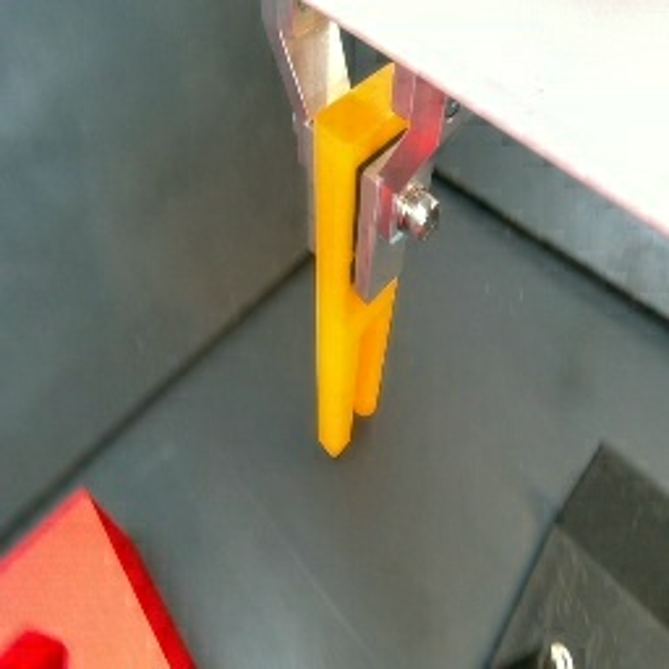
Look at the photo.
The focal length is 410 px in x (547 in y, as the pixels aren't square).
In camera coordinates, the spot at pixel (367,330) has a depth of 192 mm.
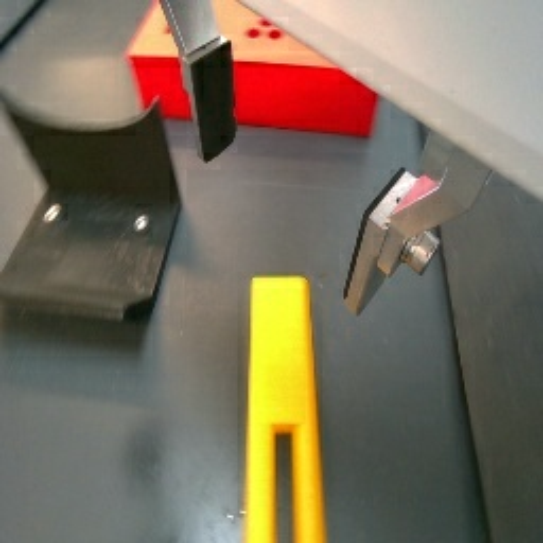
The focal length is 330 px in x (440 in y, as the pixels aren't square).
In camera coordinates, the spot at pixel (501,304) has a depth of 196 mm.
